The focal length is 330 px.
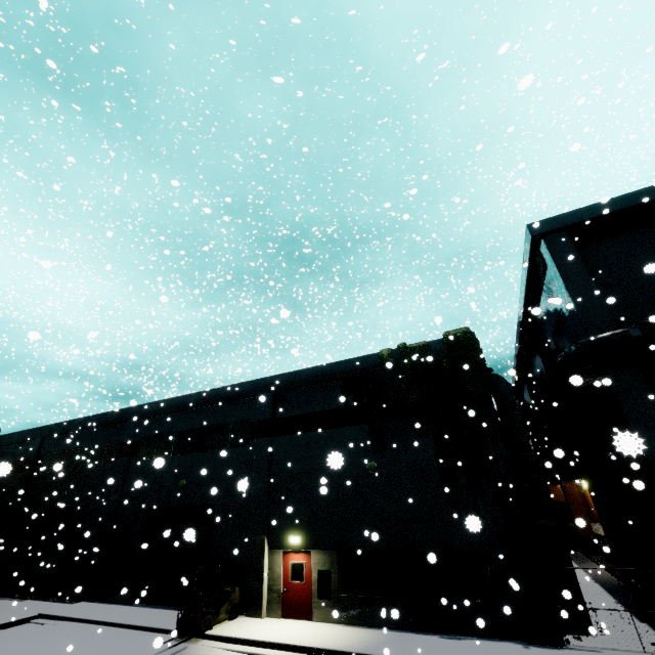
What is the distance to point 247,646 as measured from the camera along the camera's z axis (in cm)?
1173

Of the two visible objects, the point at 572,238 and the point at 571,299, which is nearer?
the point at 571,299

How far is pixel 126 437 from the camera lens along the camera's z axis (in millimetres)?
22219

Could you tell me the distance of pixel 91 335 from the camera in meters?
8.15

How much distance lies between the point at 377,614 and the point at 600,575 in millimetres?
15872

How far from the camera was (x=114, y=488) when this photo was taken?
20.7 meters

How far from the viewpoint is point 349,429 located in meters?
16.0

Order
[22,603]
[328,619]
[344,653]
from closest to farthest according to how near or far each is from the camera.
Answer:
1. [344,653]
2. [328,619]
3. [22,603]

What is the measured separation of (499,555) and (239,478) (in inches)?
485

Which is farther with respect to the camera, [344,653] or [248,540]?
[248,540]

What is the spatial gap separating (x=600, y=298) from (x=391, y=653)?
1501 centimetres

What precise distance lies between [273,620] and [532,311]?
51.4 feet

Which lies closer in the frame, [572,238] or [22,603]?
[572,238]

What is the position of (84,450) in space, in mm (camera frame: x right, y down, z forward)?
(-17847, 9055, 24047)

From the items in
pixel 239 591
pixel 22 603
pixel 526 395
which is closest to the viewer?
pixel 239 591

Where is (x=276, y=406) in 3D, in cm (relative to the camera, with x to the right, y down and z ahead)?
(-284, 444, 1833)

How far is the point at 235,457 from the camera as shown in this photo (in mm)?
18078

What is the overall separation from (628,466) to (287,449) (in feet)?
50.0

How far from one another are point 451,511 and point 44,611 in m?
20.8

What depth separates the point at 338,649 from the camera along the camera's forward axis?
10.6 meters

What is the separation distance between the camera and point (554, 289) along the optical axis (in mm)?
17625

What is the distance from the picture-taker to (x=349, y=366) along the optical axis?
17172 millimetres

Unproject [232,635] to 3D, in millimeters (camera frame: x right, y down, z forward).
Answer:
(-3521, 11437, 12180)
